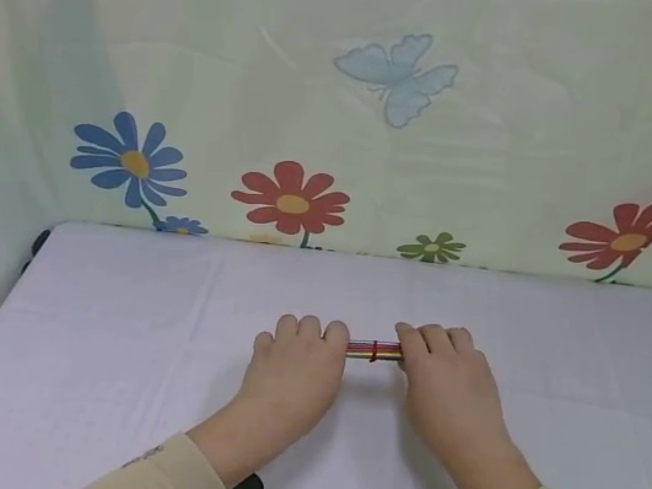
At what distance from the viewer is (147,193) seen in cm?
78.0

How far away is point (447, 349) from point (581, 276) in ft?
1.169

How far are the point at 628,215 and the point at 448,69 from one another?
12.01 inches

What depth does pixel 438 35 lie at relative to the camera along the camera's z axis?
0.537 meters

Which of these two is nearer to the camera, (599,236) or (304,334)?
(304,334)

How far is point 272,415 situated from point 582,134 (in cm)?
43.6

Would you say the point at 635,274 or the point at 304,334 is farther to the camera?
the point at 635,274

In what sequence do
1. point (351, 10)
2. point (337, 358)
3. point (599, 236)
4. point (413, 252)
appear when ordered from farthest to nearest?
point (413, 252) > point (599, 236) > point (337, 358) > point (351, 10)

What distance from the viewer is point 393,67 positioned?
566 mm

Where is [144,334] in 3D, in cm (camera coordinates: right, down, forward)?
(-22.1, 12.2, 72.5)

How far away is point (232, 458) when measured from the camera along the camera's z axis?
486mm

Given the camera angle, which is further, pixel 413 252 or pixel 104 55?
pixel 413 252

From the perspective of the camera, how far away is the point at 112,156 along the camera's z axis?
0.743 m

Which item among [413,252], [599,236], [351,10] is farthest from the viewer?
[413,252]

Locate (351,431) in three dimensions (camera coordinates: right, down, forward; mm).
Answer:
(28, 229, 658)

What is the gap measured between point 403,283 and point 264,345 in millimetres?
294

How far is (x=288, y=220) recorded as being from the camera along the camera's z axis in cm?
79.3

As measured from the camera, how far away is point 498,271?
84.9 centimetres

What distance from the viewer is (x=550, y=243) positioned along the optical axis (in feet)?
2.515

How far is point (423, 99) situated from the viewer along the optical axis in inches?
23.61

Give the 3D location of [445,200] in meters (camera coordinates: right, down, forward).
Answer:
(0.152, -0.062, 0.736)

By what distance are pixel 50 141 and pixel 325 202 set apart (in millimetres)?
349

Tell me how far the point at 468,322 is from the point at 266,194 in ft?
1.052
